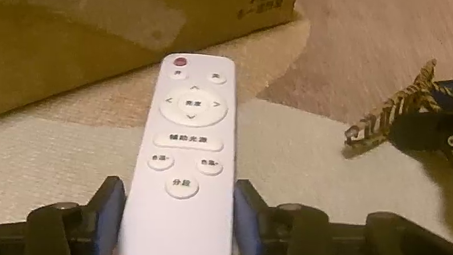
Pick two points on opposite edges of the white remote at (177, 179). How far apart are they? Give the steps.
Physical size ≈ 3.5 cm
Edges: (134, 177), (234, 182)
Size in the image = √((234 − 134)² + (182 − 177)²) = 100 px
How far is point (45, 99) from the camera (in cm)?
20.5
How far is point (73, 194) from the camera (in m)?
0.165
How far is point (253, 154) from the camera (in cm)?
18.7
